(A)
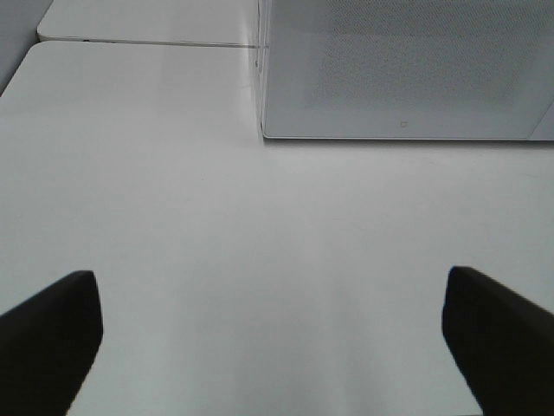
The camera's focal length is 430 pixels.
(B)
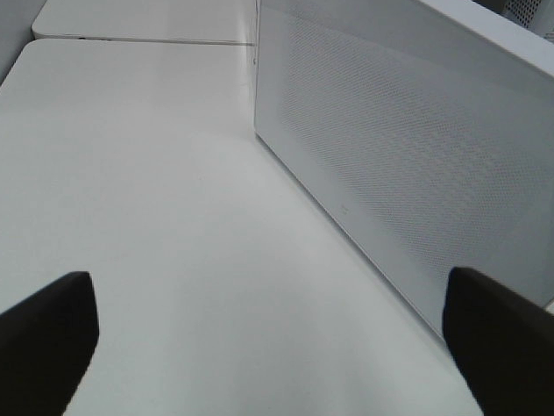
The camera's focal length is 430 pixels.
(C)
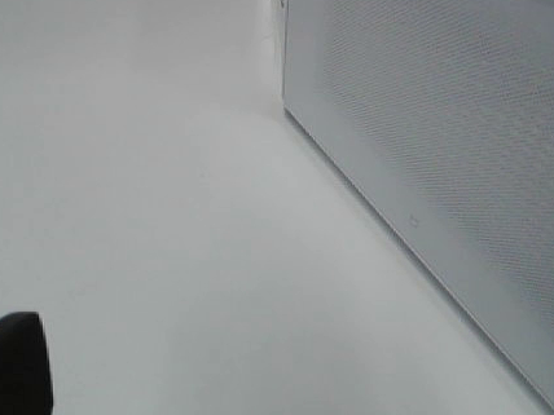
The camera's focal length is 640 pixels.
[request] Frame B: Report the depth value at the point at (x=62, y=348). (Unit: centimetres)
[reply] Relative to the camera, the point at (x=62, y=348) sits at a depth of 10 centimeters.
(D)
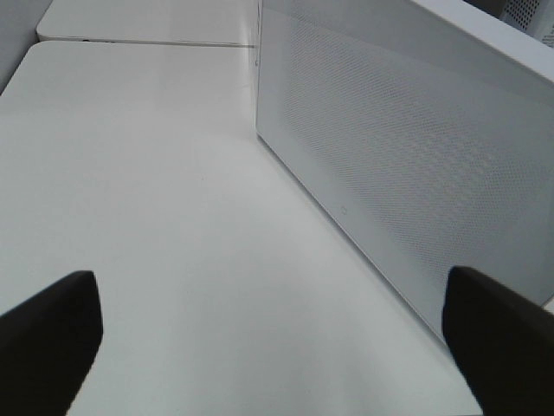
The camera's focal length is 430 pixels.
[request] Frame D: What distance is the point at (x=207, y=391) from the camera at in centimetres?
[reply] From the lens, the point at (x=207, y=391) is about 34 centimeters away.
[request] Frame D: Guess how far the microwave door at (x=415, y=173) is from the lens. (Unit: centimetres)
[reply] The camera is separated from the microwave door at (x=415, y=173) by 33 centimeters.
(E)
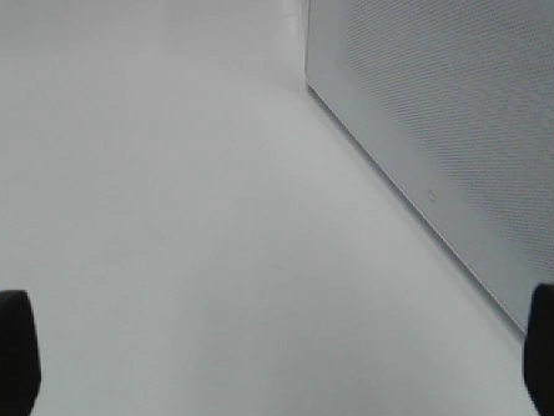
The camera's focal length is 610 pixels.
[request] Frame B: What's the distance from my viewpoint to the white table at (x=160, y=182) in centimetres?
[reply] The camera is separated from the white table at (x=160, y=182) by 48 centimeters.
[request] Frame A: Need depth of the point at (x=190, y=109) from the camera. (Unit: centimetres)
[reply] In camera coordinates, the point at (x=190, y=109) has a depth of 57 centimeters.
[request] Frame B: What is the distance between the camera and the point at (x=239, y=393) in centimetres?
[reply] The point at (x=239, y=393) lies at roughly 35 centimeters from the camera.
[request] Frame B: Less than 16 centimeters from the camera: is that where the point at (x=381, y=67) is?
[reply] No.
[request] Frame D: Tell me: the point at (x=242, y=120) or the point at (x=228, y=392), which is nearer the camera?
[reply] Between the point at (x=228, y=392) and the point at (x=242, y=120), the nearer to the camera turns out to be the point at (x=228, y=392).
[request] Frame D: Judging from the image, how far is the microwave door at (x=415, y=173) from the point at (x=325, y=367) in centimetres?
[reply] As the crow flies, the microwave door at (x=415, y=173) to the point at (x=325, y=367) is 17 centimeters.
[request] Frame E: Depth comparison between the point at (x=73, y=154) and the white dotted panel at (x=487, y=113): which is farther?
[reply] Between the point at (x=73, y=154) and the white dotted panel at (x=487, y=113), the more distant from the lens is the point at (x=73, y=154).
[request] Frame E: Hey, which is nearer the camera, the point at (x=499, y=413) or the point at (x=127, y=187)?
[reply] Between the point at (x=499, y=413) and the point at (x=127, y=187), the one more in the foreground is the point at (x=499, y=413).
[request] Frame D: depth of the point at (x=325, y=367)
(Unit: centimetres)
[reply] The camera is separated from the point at (x=325, y=367) by 35 centimeters.
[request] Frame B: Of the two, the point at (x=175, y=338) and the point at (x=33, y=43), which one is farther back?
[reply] Depth comparison of the point at (x=175, y=338) and the point at (x=33, y=43): the farther is the point at (x=33, y=43).
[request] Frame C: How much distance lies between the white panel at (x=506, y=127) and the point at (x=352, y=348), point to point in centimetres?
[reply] The actual distance between the white panel at (x=506, y=127) and the point at (x=352, y=348) is close to 17 centimeters.
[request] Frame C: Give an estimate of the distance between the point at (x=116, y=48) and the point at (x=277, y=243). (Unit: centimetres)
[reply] A straight line from the point at (x=116, y=48) to the point at (x=277, y=243) would be 27 centimeters long.
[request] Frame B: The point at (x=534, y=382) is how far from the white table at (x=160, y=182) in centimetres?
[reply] The estimated distance from the point at (x=534, y=382) to the white table at (x=160, y=182) is 44 centimeters.
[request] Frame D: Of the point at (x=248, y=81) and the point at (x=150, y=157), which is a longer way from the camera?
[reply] Of the point at (x=248, y=81) and the point at (x=150, y=157), the one sitting further away is the point at (x=248, y=81).
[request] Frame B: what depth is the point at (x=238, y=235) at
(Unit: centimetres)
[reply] The range from the camera to the point at (x=238, y=235) is 44 centimeters.
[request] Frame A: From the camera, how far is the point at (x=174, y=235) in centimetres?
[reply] Looking through the camera, the point at (x=174, y=235) is about 43 centimeters away.
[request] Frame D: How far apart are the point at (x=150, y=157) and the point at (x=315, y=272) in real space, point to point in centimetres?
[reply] The 3D distance between the point at (x=150, y=157) and the point at (x=315, y=272) comes to 24 centimeters.
